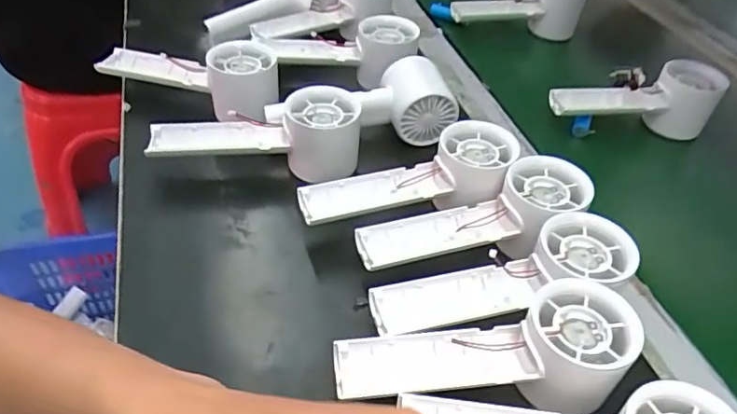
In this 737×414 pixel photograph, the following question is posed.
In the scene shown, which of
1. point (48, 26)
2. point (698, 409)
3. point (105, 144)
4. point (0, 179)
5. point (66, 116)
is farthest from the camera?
point (0, 179)

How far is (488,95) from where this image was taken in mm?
548

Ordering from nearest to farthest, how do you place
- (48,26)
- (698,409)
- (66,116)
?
(698,409) < (48,26) < (66,116)

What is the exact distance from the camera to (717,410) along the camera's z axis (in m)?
0.256

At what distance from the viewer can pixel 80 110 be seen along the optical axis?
1.023 metres

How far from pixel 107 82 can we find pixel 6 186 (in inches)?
40.15

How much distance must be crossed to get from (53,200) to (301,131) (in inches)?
35.58

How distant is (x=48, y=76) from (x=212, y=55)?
677 millimetres

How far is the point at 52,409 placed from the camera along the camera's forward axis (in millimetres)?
210

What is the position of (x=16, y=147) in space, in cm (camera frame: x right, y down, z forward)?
(-105.3, -17.6, 169.5)

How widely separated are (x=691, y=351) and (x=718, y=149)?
53.9cm

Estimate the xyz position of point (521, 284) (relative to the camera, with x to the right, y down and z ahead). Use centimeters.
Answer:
(9.2, 4.7, 33.2)

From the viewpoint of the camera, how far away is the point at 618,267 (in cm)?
32.4

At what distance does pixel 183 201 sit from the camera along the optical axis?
0.431 m

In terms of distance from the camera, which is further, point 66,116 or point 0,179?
point 0,179

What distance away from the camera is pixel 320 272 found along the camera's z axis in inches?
14.77

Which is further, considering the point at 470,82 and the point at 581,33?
the point at 581,33

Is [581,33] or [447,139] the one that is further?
[581,33]

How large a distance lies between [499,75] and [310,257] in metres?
0.504

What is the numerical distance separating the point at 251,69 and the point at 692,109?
39.8cm

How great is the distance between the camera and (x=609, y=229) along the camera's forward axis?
13.32 inches

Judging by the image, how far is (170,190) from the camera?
441 mm

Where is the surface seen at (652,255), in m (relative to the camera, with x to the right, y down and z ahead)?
(0.315, 0.054, 0.610)
